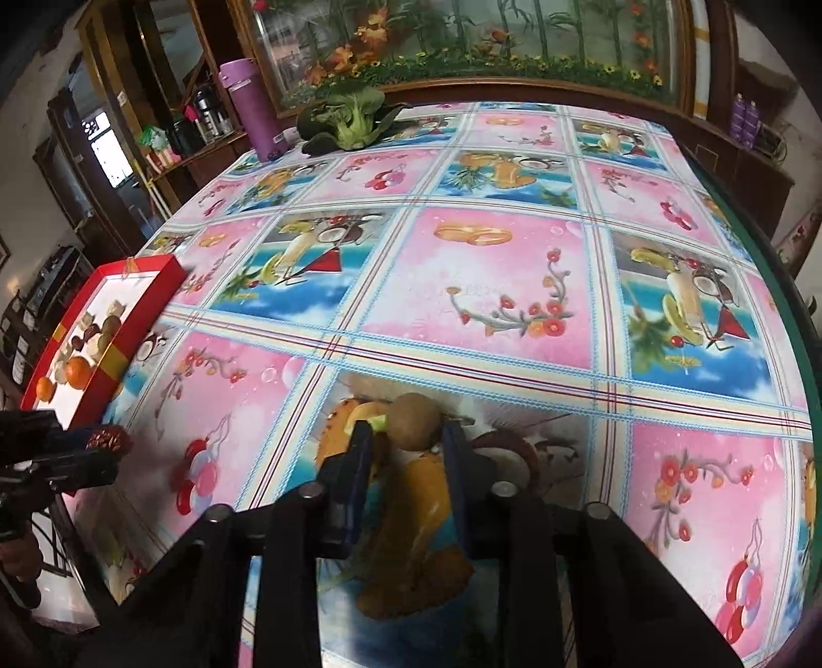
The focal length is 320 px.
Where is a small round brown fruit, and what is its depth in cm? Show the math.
Location: (412, 418)
Opposite edges: (414, 392), (414, 450)
Span in the image = 450 - 392 = 58 px
Physical span ≈ 2.3 cm
Distance from the camera = focal length × physical span / span in the image = 320 × 2.3 / 58 = 12.7 cm
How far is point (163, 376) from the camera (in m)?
0.182
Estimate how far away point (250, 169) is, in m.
0.451
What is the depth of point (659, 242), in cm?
17.1
